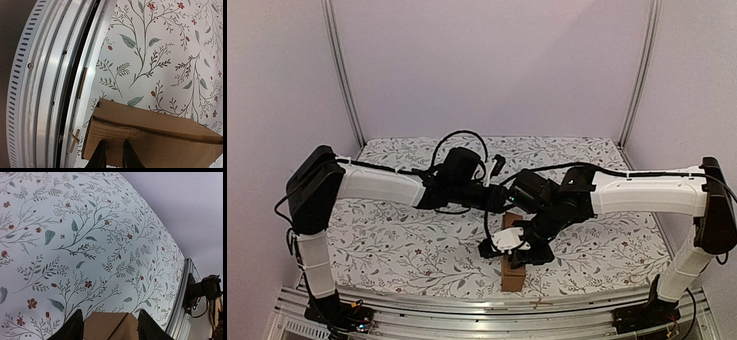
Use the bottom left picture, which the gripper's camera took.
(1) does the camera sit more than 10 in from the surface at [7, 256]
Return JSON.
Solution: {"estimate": false}
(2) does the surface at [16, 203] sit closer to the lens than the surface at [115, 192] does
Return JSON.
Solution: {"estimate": true}
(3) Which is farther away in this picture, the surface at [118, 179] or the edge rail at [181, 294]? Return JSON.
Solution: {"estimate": "surface at [118, 179]"}
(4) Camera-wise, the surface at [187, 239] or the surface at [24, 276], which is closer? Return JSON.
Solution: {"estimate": "surface at [24, 276]"}
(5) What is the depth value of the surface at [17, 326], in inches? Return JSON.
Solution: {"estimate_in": 4.5}
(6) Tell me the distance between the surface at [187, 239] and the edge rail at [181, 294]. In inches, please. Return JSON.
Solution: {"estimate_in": 11.8}
